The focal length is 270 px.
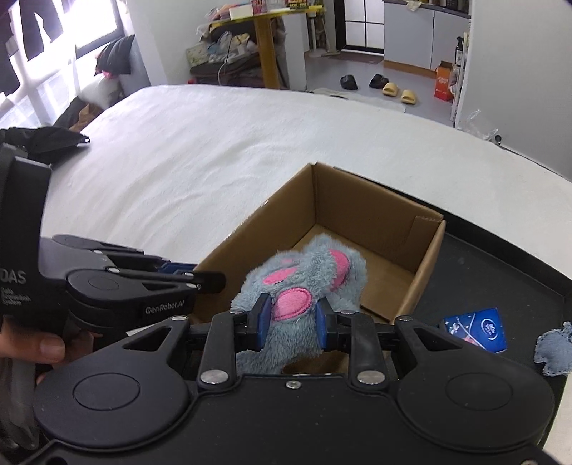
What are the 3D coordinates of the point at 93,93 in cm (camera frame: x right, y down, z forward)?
(-169.3, -119.6, 151.6)

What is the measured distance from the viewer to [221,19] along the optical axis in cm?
82.1

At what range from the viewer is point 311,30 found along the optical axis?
2.405 metres

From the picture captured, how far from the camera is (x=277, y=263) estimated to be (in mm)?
154

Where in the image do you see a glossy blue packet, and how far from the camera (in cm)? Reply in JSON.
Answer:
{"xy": [477, 329], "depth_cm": 22.1}

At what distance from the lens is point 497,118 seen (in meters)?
1.050

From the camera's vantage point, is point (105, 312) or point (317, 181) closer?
point (105, 312)

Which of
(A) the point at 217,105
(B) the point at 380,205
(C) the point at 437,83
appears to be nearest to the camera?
(B) the point at 380,205

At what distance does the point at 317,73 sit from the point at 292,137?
2.085 metres

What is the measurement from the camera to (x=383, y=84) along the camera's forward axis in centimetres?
179.1

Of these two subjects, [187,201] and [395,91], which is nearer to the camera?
[187,201]

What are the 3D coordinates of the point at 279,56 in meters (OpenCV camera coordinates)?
(-0.097, -1.163, 1.448)

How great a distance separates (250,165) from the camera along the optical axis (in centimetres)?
48.9

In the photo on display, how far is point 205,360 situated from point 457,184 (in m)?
0.486

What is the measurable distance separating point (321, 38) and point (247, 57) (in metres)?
1.995

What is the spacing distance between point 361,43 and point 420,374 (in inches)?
137.97

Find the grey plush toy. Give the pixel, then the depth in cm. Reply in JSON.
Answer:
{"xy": [304, 279], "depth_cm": 13.8}

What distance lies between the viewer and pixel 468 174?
423 mm

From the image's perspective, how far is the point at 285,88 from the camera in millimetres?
1654
